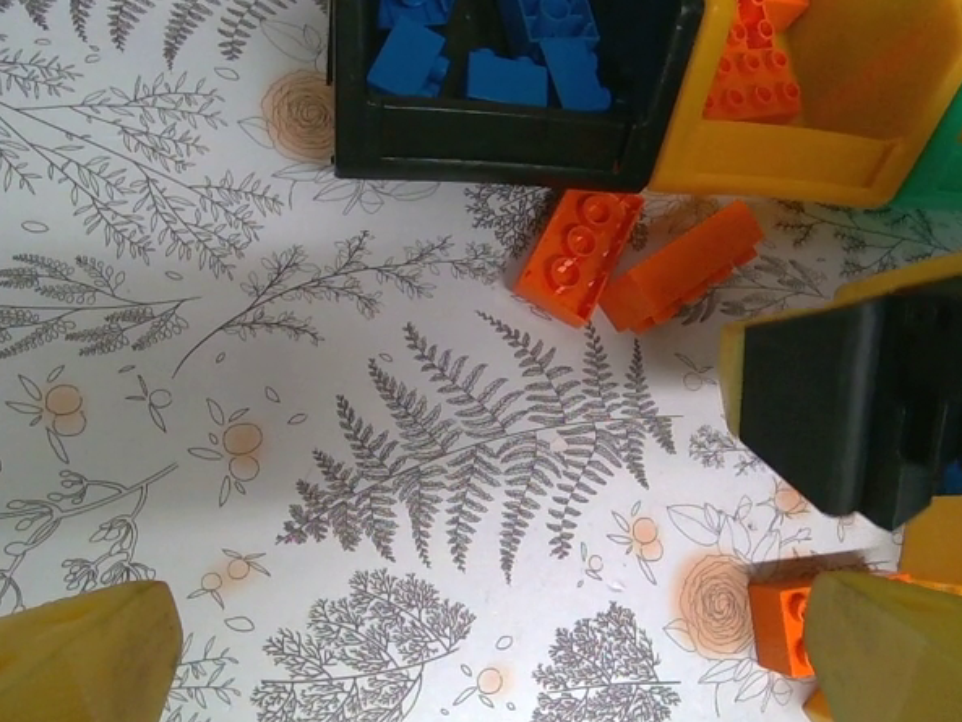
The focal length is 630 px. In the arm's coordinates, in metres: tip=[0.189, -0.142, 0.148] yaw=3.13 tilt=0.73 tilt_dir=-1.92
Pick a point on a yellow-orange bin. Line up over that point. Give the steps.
Yellow-orange bin: pixel (883, 52)
Spot straight below the gripper: (378, 559)
Gap right in the image ≈ 0.207 m
Gap up in the image ≈ 0.206 m
Image right, in the arm's axes = (cos(yaw), sin(yaw)) = (cos(3.13), sin(3.13)) = (-1.000, 0.012)
Image up, in the arm's axes = (-sin(yaw), cos(yaw)) = (-0.012, -1.000)
Move = gap right · image right + gap up · image up = 0.207 · (-1.000, 0.012) + 0.206 · (-0.012, -1.000) = (-0.209, -0.204) m
New position = tip + move = (0.189, -0.142) + (-0.209, -0.204) = (-0.020, -0.346) m
Length of the move = √((-0.209)² + (-0.204)²) = 0.292 m
Lined up already (within 0.02 m)? 0.292 ≥ 0.02, so no
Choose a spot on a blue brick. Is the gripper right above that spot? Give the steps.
Blue brick: pixel (411, 65)
Spot straight below the gripper: (378, 559)
Gap right in the image ≈ 0.003 m
Gap up in the image ≈ 0.171 m
Image right, in the arm's axes = (cos(yaw), sin(yaw)) = (cos(3.13), sin(3.13)) = (-1.000, 0.012)
Image up, in the arm's axes = (-sin(yaw), cos(yaw)) = (-0.012, -1.000)
Move = gap right · image right + gap up · image up = 0.003 · (-1.000, 0.012) + 0.171 · (-0.012, -1.000) = (-0.005, -0.171) m
New position = tip + move = (0.189, -0.142) + (-0.005, -0.171) = (0.184, -0.313) m
Length of the move = √((-0.005)² + (-0.171)²) = 0.171 m
Lined up (within 0.02 m)? 0.171 ≥ 0.02, so no
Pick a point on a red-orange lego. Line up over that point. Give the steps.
Red-orange lego: pixel (573, 260)
Spot straight below the gripper: (378, 559)
Gap right in the image ≈ 0.073 m
Gap up in the image ≈ 0.113 m
Image right, in the arm's axes = (cos(yaw), sin(yaw)) = (cos(3.13), sin(3.13)) = (-1.000, 0.012)
Image up, in the arm's axes = (-sin(yaw), cos(yaw)) = (-0.012, -1.000)
Move = gap right · image right + gap up · image up = 0.073 · (-1.000, 0.012) + 0.113 · (-0.012, -1.000) = (-0.074, -0.112) m
New position = tip + move = (0.189, -0.142) + (-0.074, -0.112) = (0.115, -0.254) m
Length of the move = √((-0.074)² + (-0.112)²) = 0.134 m
Lined up already (within 0.02 m)? 0.134 ≥ 0.02, so no
